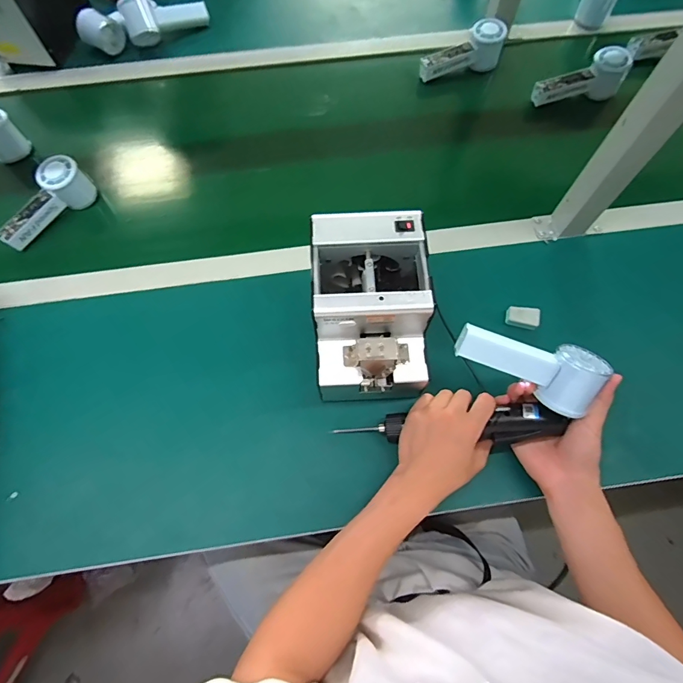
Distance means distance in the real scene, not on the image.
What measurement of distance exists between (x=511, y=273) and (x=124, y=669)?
1.314 m

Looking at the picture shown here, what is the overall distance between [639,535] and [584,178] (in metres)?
1.092

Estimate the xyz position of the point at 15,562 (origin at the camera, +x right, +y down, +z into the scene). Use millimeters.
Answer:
(-364, 247, 461)

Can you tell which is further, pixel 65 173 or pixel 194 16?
pixel 194 16

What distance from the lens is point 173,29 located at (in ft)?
2.518

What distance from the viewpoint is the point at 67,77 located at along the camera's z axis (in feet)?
2.566

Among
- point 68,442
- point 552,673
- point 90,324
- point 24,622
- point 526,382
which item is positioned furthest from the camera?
point 24,622

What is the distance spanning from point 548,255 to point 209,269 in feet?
1.682

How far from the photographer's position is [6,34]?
2.307 feet

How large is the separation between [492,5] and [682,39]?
1.617 ft

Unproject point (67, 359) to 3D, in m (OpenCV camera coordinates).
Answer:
(-0.379, 0.025, 0.571)

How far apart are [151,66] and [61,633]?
1.311 metres

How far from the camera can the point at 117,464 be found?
0.532 m

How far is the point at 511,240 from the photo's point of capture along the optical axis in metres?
0.633

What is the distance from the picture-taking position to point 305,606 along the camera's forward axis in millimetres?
390

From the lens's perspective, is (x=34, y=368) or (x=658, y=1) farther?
(x=658, y=1)

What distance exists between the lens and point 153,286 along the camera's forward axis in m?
0.600

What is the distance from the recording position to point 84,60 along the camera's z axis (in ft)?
2.519

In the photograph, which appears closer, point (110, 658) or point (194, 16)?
point (194, 16)

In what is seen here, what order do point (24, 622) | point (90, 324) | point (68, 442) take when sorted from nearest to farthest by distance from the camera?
point (68, 442), point (90, 324), point (24, 622)

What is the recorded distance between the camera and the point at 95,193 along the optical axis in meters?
0.655

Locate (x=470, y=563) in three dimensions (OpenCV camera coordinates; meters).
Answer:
(0.177, 0.305, 0.566)

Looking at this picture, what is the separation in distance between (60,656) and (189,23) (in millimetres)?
1440
